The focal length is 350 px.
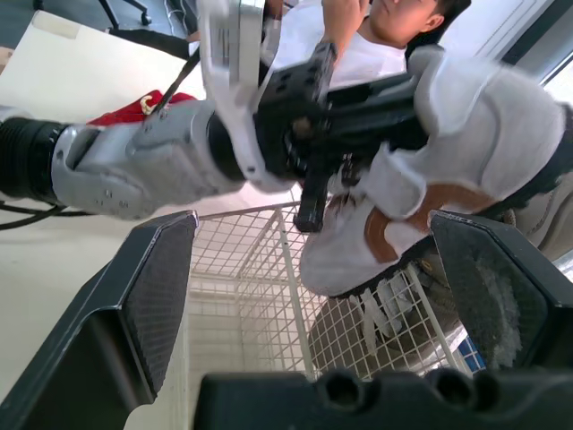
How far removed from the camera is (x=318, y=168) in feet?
0.535

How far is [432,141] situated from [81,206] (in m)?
0.222

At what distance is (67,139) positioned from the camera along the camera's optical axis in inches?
8.78

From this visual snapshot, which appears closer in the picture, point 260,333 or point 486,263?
point 486,263

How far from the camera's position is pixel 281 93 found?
6.06 inches

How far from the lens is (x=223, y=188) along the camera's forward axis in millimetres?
222

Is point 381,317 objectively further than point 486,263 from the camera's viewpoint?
Yes

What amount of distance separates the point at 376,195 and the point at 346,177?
19mm

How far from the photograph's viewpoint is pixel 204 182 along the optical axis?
21.6 centimetres

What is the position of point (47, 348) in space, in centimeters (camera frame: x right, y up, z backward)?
(-3.8, -2.2, -5.5)

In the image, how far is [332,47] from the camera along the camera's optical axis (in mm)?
191

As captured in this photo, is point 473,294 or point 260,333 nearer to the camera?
point 473,294

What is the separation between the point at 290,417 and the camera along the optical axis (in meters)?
0.043

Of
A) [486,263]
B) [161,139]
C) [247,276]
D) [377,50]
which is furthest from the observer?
[377,50]

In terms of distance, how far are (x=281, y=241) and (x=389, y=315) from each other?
0.102m

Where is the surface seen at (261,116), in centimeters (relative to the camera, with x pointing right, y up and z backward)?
(-1.2, 4.4, -15.7)

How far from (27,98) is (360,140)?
44.3 cm

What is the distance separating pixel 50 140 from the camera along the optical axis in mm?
224

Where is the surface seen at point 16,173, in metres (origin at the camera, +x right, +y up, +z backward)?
(-0.177, 0.026, -0.225)

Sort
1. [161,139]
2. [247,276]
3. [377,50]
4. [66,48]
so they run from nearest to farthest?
[161,139], [247,276], [66,48], [377,50]

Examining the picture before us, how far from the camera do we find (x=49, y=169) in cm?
22.5

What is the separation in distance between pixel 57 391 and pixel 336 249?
0.440 ft

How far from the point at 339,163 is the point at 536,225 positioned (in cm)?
8.9
